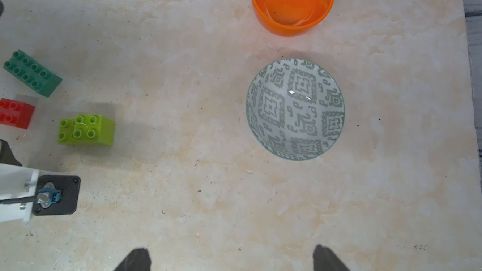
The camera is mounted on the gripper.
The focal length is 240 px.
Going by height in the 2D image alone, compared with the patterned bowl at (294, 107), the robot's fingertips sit lower.
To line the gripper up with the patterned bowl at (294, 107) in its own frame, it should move 0.077 meters to the right and 0.046 meters down.
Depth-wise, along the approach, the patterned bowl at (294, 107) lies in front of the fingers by 0.227 meters.
